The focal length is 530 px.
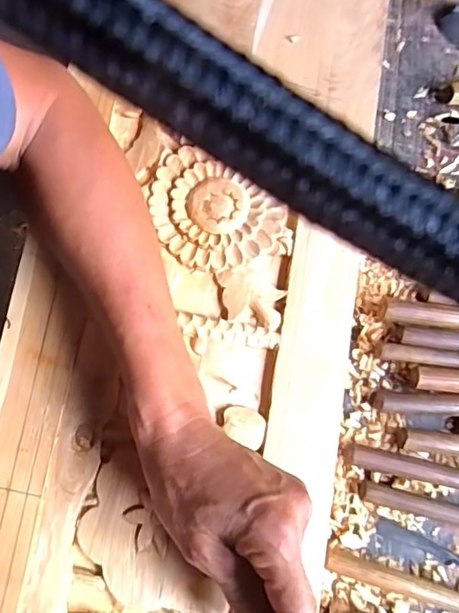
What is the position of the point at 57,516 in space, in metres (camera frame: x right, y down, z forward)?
(-0.123, 0.147, 0.340)

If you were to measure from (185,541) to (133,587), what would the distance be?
8.4 centimetres

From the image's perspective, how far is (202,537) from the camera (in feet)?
0.945

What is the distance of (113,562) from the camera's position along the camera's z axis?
341mm

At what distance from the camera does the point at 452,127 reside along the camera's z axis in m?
0.535

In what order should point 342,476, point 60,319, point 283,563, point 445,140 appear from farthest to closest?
point 445,140, point 342,476, point 60,319, point 283,563

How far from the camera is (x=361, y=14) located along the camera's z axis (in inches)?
19.06

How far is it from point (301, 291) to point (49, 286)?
0.192 m

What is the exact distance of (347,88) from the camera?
462mm

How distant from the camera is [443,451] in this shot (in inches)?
17.61

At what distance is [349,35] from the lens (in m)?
0.480

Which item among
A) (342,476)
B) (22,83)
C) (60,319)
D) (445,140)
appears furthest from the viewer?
(445,140)

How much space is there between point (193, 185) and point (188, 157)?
24 millimetres

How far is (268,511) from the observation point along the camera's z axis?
283 mm

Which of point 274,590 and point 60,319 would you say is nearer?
point 274,590

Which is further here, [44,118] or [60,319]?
[60,319]

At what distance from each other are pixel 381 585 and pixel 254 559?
17.3cm

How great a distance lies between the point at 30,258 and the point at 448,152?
390mm

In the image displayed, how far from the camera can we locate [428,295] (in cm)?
47.4

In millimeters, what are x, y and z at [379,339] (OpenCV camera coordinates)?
(117, 30, 471)

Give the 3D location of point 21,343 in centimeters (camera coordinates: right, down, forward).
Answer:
(-15.9, 2.9, 36.8)

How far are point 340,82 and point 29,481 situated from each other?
0.398 m

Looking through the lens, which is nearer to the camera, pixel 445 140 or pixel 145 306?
pixel 145 306
